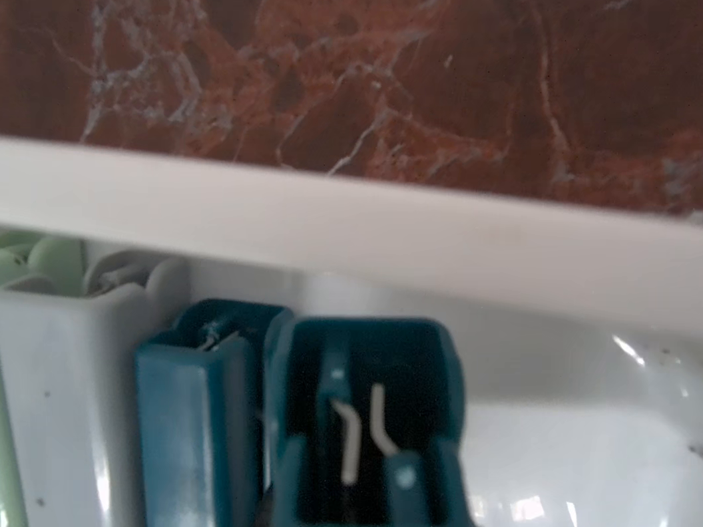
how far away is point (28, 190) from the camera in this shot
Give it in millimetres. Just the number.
43
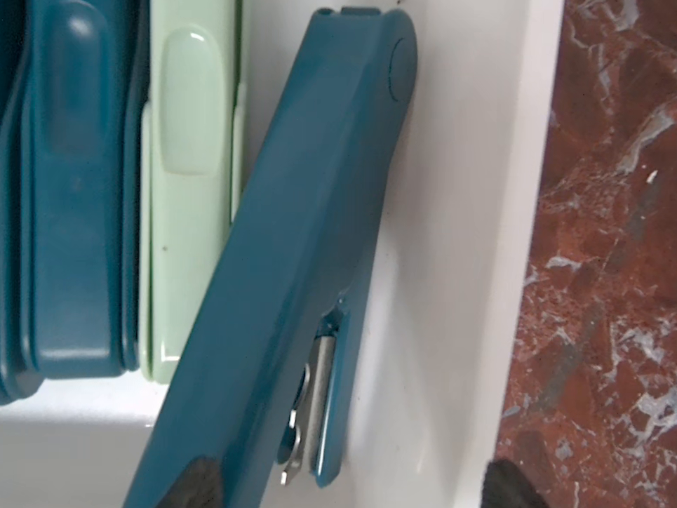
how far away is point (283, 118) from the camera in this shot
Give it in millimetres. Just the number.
124
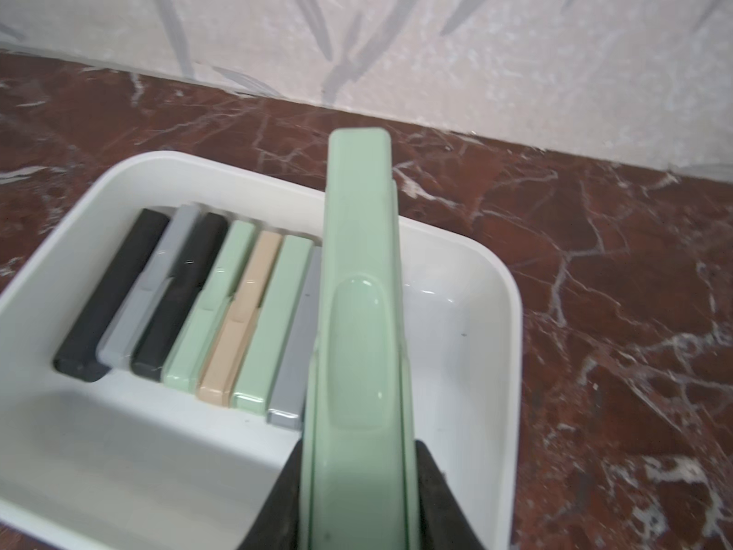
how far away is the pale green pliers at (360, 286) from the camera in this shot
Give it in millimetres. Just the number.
76
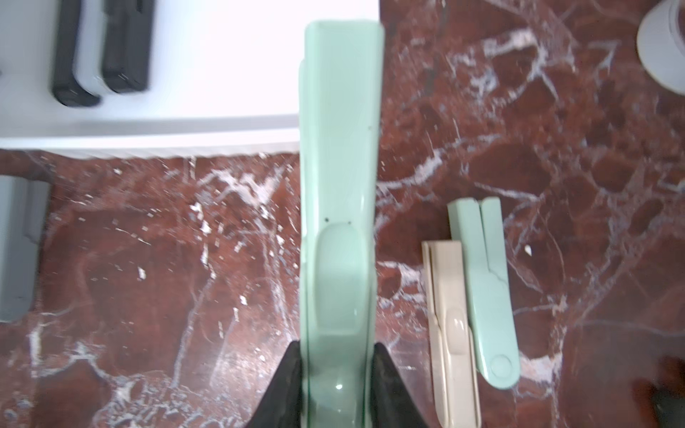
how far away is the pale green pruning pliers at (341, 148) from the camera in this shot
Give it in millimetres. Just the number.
77
